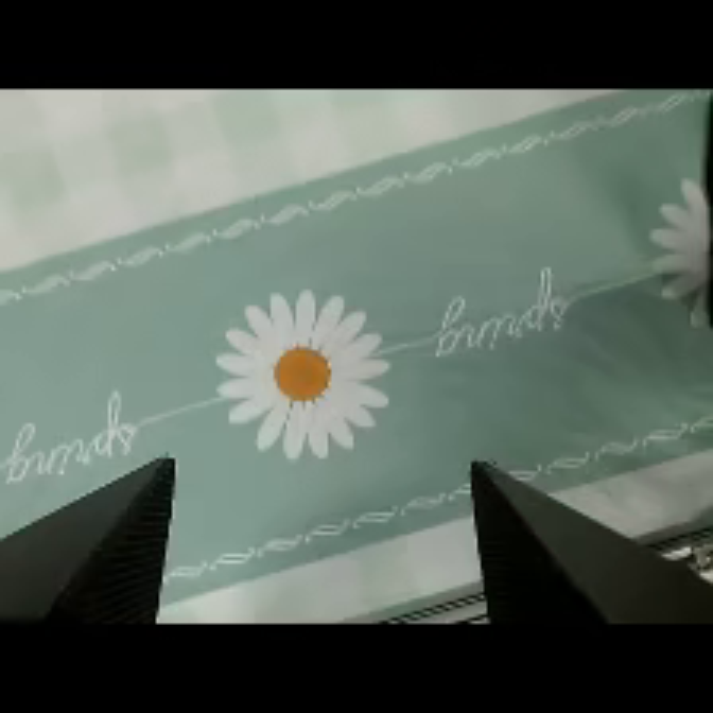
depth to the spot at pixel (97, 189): 53 centimeters
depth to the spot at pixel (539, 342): 53 centimeters
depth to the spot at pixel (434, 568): 54 centimeters
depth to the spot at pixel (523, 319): 53 centimeters
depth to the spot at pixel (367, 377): 53 centimeters
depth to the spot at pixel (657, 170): 53 centimeters
